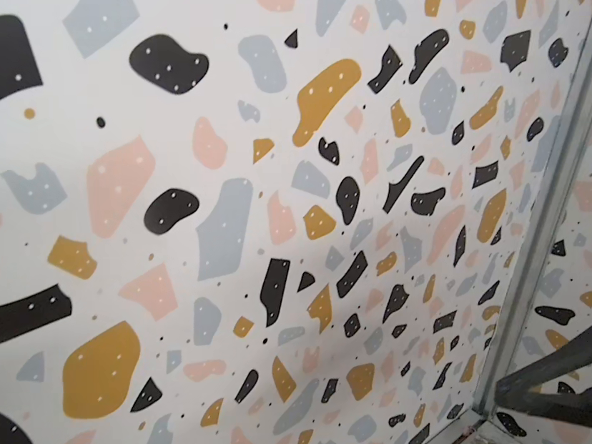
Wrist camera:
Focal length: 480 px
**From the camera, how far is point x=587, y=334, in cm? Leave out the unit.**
25.5

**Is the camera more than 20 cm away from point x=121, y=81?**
Yes.

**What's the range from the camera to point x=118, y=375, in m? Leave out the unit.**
0.311

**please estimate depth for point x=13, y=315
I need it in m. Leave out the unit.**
0.249

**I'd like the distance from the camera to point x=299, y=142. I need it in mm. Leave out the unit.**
359

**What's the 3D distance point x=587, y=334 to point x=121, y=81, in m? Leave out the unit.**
0.269

